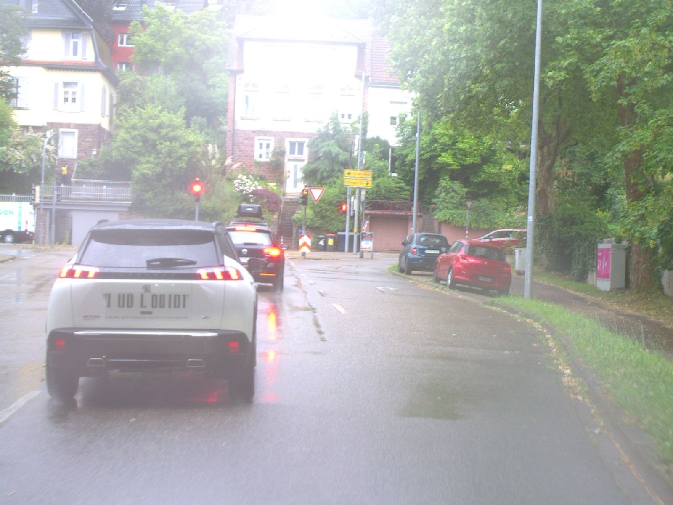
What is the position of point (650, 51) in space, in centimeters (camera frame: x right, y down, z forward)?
(667, -423, 3070)

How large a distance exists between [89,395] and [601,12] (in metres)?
25.3

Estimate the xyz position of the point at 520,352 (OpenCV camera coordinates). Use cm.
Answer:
(236, 126, 1850)

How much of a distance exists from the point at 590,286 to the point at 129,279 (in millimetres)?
37794

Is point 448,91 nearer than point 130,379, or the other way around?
point 130,379

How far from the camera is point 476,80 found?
123 ft

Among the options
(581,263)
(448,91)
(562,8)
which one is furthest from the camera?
(581,263)

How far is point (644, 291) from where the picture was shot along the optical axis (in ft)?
135

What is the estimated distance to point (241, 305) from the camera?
11.5 metres

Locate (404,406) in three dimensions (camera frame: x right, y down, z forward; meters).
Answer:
(0.58, 1.31, 12.31)

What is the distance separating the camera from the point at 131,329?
11.4m

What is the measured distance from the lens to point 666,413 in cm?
1091

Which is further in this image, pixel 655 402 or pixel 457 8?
pixel 457 8

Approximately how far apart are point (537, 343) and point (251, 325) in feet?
31.6

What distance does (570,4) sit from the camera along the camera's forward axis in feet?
113

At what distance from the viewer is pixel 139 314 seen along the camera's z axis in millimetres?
11353

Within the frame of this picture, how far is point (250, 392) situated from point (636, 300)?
30.2m

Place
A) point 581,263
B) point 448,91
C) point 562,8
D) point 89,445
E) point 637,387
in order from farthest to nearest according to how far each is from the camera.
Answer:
point 581,263
point 448,91
point 562,8
point 637,387
point 89,445

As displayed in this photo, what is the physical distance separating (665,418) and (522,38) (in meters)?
29.2

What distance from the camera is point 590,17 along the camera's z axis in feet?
113

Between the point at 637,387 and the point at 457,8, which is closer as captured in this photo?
the point at 637,387

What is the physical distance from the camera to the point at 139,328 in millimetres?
11394

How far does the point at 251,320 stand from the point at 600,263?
43.7 m
